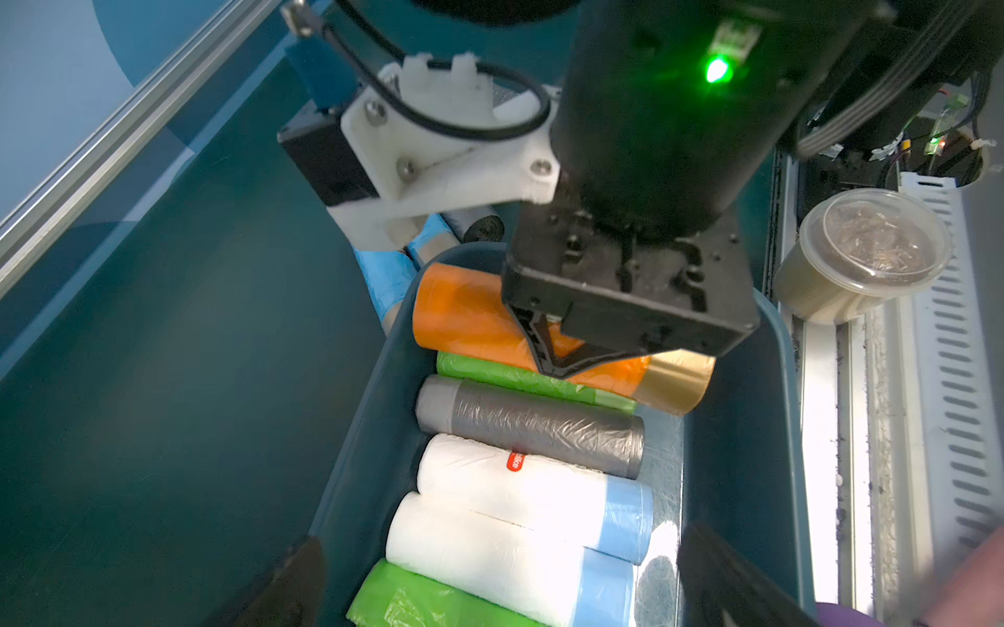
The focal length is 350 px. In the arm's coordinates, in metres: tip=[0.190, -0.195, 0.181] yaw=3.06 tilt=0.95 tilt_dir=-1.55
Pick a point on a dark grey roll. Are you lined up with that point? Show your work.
Dark grey roll: at (580, 434)
Going straight down, the gripper lands at: (525, 531)
Error right in the picture ≈ 0.038 m
Error up in the picture ≈ 0.051 m
Picture right, in the arm's axes = (cos(yaw), sin(yaw)) = (cos(3.06), sin(3.06)) = (-0.997, 0.082)
Picture up, in the arm's axes = (-sin(yaw), cos(yaw)) = (-0.082, -0.997)
Move = error right · picture right + error up · picture up = 0.038 · (-0.997, 0.082) + 0.051 · (-0.082, -0.997) = (-0.042, -0.048) m
Target = tip + move = (0.190, -0.195) + (-0.042, -0.048) = (0.148, -0.243) m
Length of the move = √((-0.042)² + (-0.048)²) = 0.064 m
Lined up (within 0.02 m)? 0.064 ≥ 0.02, so no
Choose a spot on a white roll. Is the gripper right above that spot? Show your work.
White roll: at (538, 492)
Going straight down, the gripper lands at: (525, 531)
Error right in the picture ≈ 0.008 m
Error up in the picture ≈ 0.019 m
Picture right, in the arm's axes = (cos(yaw), sin(yaw)) = (cos(3.06), sin(3.06)) = (-0.997, 0.082)
Picture up, in the arm's axes = (-sin(yaw), cos(yaw)) = (-0.082, -0.997)
Move = error right · picture right + error up · picture up = 0.008 · (-0.997, 0.082) + 0.019 · (-0.082, -0.997) = (-0.010, -0.018) m
Target = tip + move = (0.190, -0.195) + (-0.010, -0.018) = (0.180, -0.213) m
Length of the move = √((-0.010)² + (-0.018)²) = 0.021 m
Lined up (within 0.02 m)? 0.021 ≥ 0.02, so no
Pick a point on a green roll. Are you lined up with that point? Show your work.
Green roll: at (455, 367)
Going straight down, the gripper lands at: (525, 531)
Error right in the picture ≈ -0.050 m
Error up in the picture ≈ 0.102 m
Picture right, in the arm's axes = (cos(yaw), sin(yaw)) = (cos(3.06), sin(3.06)) = (-0.997, 0.082)
Picture up, in the arm's axes = (-sin(yaw), cos(yaw)) = (-0.082, -0.997)
Move = error right · picture right + error up · picture up = -0.050 · (-0.997, 0.082) + 0.102 · (-0.082, -0.997) = (0.041, -0.106) m
Target = tip + move = (0.190, -0.195) + (0.041, -0.106) = (0.231, -0.301) m
Length of the move = √(0.041² + (-0.106)²) = 0.114 m
Lined up (within 0.02 m)? 0.114 ≥ 0.02, so no
